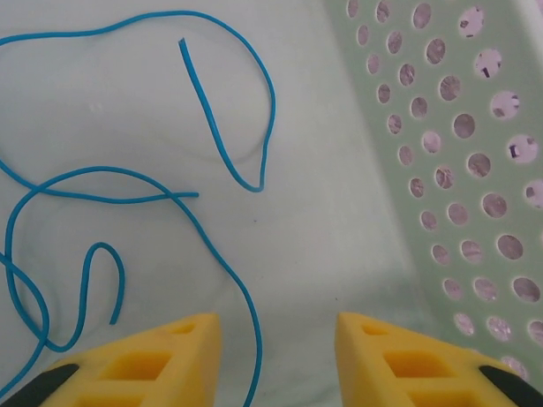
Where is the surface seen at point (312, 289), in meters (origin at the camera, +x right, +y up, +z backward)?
(0.017, -0.036, -0.144)

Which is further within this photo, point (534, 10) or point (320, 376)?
point (320, 376)

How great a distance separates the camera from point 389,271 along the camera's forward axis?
6.12 inches

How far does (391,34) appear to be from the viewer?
0.462 feet

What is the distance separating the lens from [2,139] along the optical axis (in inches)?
4.87

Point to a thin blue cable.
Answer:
(271,100)

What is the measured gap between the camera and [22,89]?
0.13m

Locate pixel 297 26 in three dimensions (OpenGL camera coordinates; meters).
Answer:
(0.012, 0.087, -0.168)

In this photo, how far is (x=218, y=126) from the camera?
147 millimetres

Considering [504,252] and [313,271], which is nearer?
[504,252]

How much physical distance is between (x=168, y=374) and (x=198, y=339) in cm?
1.3

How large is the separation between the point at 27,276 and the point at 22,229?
1.7 cm

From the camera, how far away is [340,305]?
5.76 inches

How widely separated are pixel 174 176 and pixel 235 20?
80 mm

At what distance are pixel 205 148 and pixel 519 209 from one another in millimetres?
115

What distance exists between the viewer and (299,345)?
138mm

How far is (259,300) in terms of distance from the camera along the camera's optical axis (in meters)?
0.14

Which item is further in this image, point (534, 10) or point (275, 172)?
point (275, 172)
